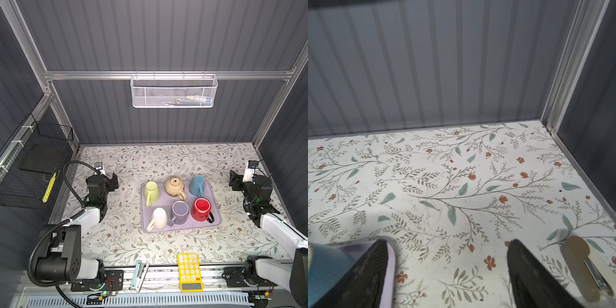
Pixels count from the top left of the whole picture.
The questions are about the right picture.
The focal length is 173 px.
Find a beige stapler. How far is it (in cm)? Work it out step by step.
Location: (584, 269)
Opposite edges: (572, 277), (603, 260)
Apparent size = √((603 − 572)² + (277 − 260)²) = 35 px
True size ≈ 4.3 cm
Distance from the camera = focal length × true size / apparent size = 173 × 4.3 / 35 = 21.3 cm
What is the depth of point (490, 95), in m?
0.47
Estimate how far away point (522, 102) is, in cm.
48.0
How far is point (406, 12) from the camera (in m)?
0.35
